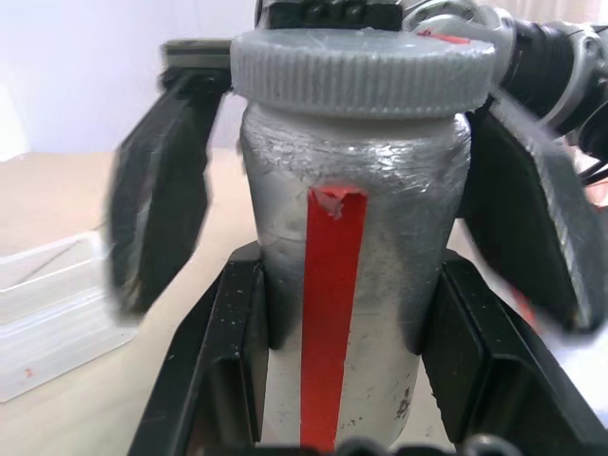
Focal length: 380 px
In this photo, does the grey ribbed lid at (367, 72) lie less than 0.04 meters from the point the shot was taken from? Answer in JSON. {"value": false}
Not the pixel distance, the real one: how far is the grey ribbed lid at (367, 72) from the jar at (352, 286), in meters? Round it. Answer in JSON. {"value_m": 0.03}
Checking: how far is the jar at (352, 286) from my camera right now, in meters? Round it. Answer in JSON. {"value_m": 0.07}
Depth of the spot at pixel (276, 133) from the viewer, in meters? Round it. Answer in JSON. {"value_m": 0.06}
